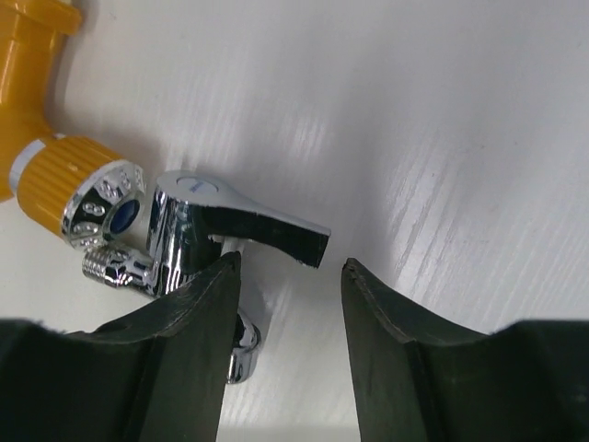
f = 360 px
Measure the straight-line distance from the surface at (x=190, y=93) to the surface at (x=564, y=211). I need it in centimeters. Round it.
15
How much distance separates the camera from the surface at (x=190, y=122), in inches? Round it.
6
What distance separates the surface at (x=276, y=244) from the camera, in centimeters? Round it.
13
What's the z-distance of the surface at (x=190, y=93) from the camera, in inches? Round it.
6
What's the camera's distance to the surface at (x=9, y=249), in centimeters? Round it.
17
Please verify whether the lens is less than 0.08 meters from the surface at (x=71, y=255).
No.
